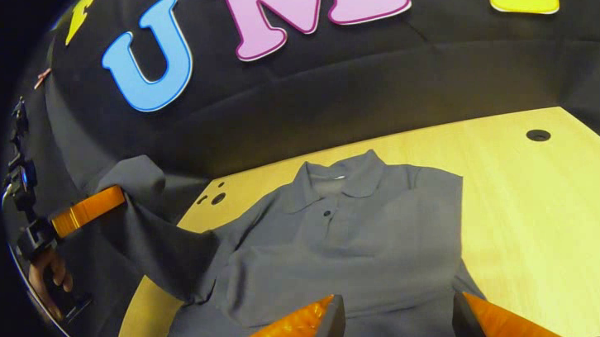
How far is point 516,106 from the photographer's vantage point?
46.5 centimetres

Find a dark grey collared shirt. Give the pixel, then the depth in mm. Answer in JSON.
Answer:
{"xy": [354, 239], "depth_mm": 349}

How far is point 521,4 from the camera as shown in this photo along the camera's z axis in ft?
0.923

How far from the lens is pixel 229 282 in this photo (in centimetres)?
38.1

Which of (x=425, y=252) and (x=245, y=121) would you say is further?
(x=245, y=121)

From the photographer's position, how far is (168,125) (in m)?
0.669

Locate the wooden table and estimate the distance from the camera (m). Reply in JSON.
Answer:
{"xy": [586, 239], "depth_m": 0.162}

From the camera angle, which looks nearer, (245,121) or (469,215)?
(469,215)

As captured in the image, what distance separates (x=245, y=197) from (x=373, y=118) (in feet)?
1.301

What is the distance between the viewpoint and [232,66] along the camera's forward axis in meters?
0.544

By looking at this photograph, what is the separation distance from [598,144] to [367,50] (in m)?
0.513

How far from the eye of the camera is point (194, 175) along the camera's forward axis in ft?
2.736

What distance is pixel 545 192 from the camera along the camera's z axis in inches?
10.23

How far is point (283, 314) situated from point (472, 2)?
0.667 m

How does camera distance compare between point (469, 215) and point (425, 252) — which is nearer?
point (425, 252)

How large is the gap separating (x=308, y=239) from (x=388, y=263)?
16.5cm

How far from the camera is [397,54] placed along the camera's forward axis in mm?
457

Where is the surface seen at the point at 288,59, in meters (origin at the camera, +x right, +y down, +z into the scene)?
(-0.039, -0.254, 0.512)

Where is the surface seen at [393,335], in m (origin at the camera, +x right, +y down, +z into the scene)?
(0.081, 0.195, 0.209)
